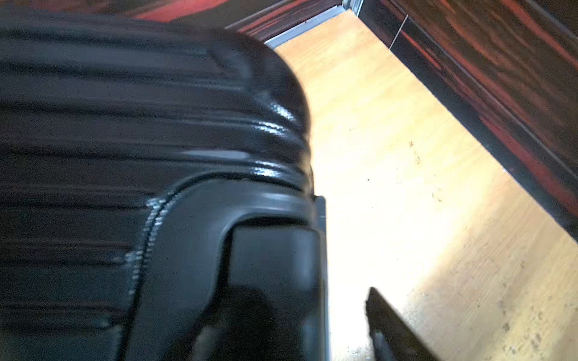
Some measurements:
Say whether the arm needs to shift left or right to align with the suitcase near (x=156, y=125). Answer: left
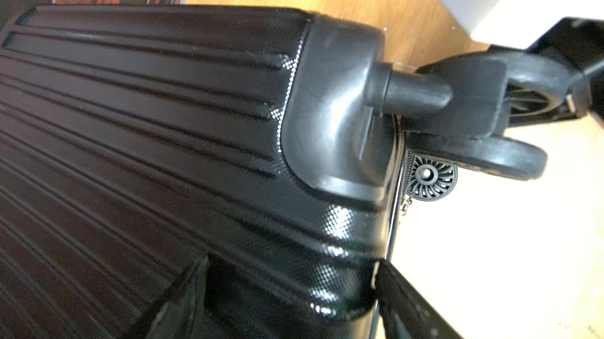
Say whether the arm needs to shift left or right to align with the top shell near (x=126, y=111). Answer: left
